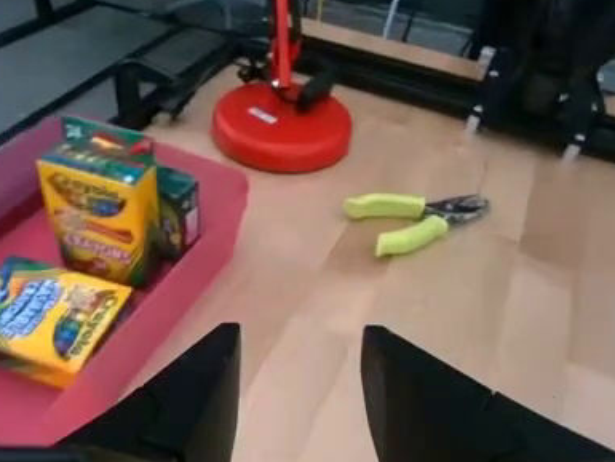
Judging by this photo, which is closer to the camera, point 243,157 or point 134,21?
point 243,157

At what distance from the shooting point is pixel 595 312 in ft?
1.405

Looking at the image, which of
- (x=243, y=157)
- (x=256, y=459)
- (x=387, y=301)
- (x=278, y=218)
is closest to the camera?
(x=256, y=459)

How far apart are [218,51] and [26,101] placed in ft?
6.514

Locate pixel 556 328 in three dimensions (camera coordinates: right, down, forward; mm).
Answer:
(187, 74, 409)

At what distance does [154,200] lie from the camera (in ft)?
1.134

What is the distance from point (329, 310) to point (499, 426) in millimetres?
326

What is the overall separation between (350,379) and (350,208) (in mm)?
169

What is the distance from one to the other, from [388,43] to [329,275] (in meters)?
0.486

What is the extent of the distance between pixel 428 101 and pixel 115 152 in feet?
1.406

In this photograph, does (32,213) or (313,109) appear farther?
(313,109)

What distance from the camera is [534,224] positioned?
0.505m

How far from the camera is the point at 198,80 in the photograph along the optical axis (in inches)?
24.05

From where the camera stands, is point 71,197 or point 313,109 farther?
point 313,109

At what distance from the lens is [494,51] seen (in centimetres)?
74.9

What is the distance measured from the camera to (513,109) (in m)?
0.618

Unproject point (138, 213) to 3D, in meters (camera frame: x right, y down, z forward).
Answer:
(-0.111, -0.012, 0.329)

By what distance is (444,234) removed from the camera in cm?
47.6

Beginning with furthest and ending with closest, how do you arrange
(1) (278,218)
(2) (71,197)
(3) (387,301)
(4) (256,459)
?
(1) (278,218) > (3) (387,301) > (2) (71,197) > (4) (256,459)

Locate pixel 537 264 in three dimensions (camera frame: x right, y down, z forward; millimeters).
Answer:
(194, 29, 462)

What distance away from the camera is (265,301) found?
0.389m

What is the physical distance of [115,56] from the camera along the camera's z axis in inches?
105.23

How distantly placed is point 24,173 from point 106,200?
0.129 meters
